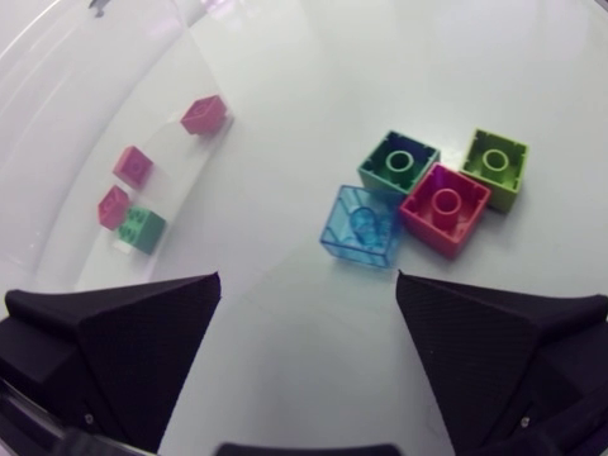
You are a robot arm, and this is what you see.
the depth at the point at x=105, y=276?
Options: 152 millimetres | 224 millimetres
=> 224 millimetres
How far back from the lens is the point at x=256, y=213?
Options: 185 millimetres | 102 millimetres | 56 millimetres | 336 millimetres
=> 185 millimetres
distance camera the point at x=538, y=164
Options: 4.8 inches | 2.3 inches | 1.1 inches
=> 4.8 inches
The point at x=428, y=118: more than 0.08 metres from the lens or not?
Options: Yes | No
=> Yes
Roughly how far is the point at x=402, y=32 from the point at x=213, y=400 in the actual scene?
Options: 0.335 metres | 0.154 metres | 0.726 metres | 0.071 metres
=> 0.335 metres
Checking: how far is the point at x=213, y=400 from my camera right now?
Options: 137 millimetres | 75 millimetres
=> 137 millimetres
